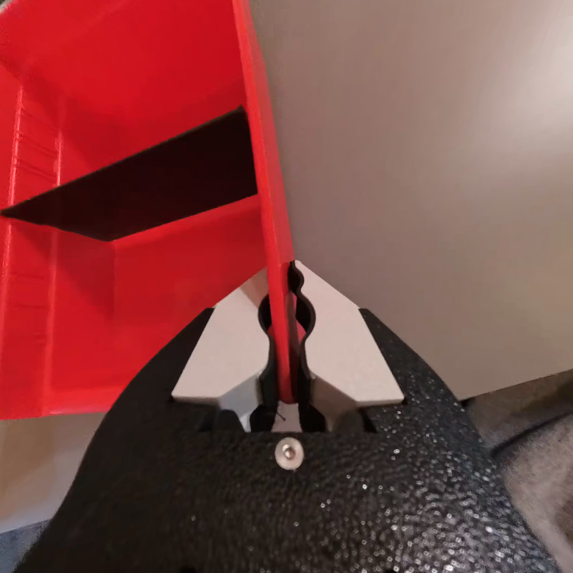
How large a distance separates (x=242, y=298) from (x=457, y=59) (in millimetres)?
247

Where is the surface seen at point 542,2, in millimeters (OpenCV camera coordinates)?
(184, -204, 173)

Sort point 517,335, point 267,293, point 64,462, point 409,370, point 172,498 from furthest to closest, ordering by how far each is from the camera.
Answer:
1. point 64,462
2. point 517,335
3. point 267,293
4. point 409,370
5. point 172,498

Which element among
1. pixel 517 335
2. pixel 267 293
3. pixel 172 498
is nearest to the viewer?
pixel 172 498

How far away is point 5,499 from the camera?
0.24 m

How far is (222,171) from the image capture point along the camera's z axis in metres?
0.17

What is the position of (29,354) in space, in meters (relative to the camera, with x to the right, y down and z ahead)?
(-0.191, 0.050, 0.178)

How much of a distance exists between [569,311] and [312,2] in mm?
331

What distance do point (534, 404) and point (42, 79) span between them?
52.9 cm

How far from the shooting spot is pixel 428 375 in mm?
70

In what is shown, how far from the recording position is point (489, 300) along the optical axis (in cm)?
15.6

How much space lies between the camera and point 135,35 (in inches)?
7.63

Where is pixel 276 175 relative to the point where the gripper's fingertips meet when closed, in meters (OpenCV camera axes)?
(-0.006, -0.051, -0.007)

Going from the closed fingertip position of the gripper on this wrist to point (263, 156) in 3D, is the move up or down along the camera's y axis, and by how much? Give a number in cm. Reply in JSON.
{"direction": "up", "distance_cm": 4.3}

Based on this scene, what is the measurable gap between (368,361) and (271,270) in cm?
5.2

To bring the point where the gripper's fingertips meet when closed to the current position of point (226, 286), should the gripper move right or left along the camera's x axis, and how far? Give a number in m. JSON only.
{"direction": "left", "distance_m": 0.053}

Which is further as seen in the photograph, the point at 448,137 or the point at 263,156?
the point at 448,137

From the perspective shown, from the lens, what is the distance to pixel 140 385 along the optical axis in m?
0.07

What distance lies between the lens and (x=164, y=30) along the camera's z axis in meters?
0.19

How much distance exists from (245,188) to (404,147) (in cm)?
12.8

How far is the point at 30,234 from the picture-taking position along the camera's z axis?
0.627ft

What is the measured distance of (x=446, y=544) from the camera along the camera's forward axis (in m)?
0.04

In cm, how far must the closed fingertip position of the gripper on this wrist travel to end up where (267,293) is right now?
5.2

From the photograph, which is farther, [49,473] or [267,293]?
[49,473]

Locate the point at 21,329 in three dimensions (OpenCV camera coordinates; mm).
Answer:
(-195, 32, 176)

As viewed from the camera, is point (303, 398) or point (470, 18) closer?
point (303, 398)

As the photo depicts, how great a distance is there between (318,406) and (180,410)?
0.04 metres
